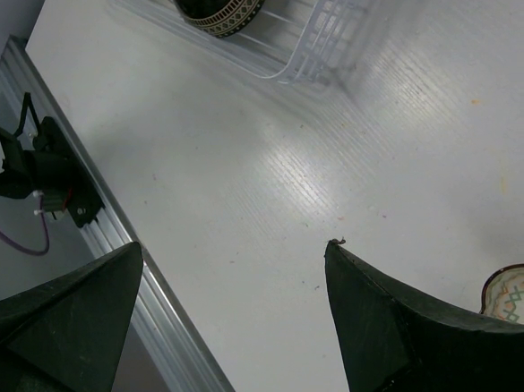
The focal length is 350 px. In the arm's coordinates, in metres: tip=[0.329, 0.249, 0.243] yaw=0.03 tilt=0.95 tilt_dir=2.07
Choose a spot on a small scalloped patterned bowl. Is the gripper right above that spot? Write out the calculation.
Small scalloped patterned bowl: at (502, 292)
Spot straight below the gripper: (365, 214)
Error right in the image: about 0.112 m
Error up in the image: about -0.056 m
Image right, in the arm's axes = (cos(yaw), sin(yaw)) = (cos(0.03), sin(0.03)) = (1.000, 0.030)
Image up, in the arm's axes = (-sin(yaw), cos(yaw)) = (-0.030, 1.000)
Move = error right * image right + error up * image up = 0.112 * (1.000, 0.030) + (-0.056) * (-0.030, 1.000) = (0.114, -0.053) m
Target = tip + move = (0.329, 0.249) + (0.114, -0.053) = (0.443, 0.196) m
Length of the move = sqrt(0.114^2 + (-0.053)^2) = 0.126 m
Lined up (within 0.02 m)? 0.126 >= 0.02, so no
